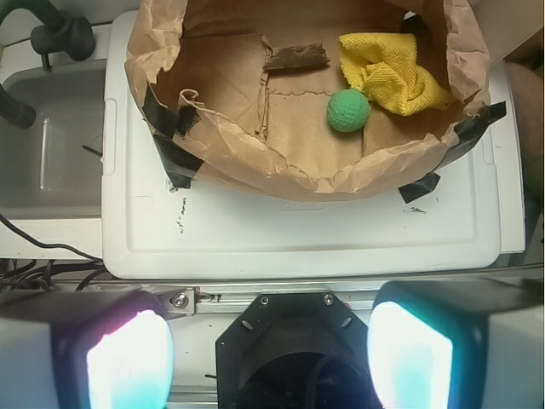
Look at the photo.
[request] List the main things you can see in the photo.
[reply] There is an open brown paper bag holding a green ball, a yellow cloth and a dark brown strip, on a white plastic surface beside a grey sink with a dark faucet.
[request] Tell me the distance from the viewpoint to the white lid at pixel <298, 239>.
[reply] 28.0 cm.
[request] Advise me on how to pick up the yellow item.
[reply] Pinch a raised fold of the soft fabric from above and lift it straight up, clear of the paper sides.
[request] What is the distance between the camera and the point at <54, 119>?
[reply] 32.2 cm.
[request] Distance of the point at <113, 267> from the lens?
[reply] 28.5 cm.
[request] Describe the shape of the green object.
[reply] Round, like a ball
